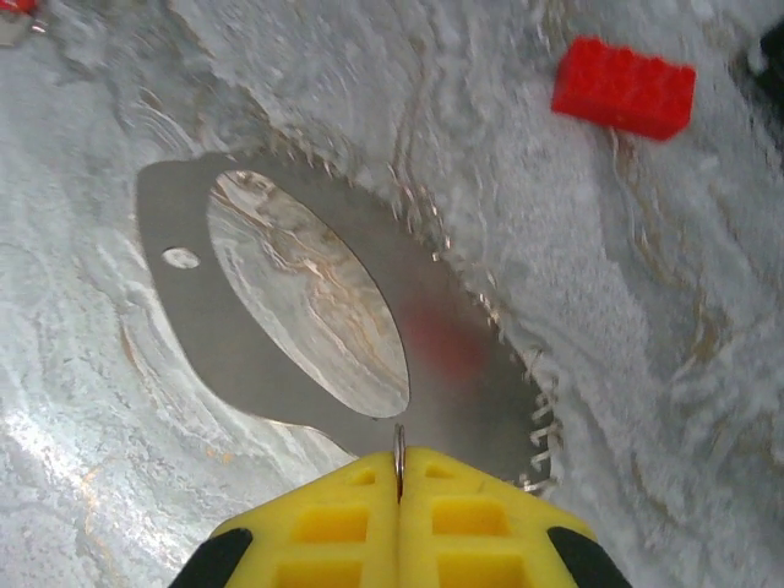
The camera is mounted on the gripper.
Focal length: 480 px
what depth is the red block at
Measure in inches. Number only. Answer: 9
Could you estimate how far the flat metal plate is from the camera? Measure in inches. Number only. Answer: 9
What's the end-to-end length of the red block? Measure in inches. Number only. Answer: 3
